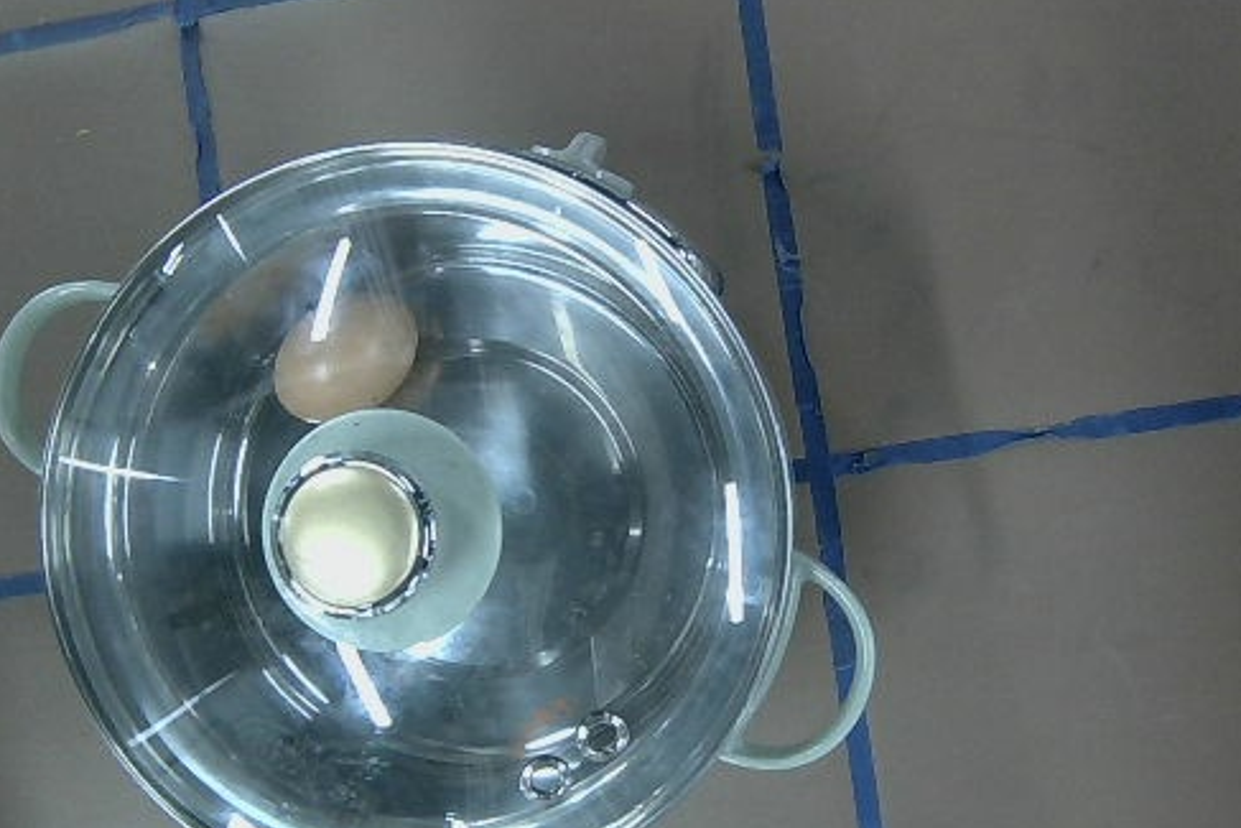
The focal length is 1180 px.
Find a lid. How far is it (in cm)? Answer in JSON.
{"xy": [419, 505], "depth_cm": 30.9}
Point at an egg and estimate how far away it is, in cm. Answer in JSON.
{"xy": [345, 360], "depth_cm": 42.9}
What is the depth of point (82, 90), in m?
0.514
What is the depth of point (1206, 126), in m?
0.475
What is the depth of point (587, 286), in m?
0.396
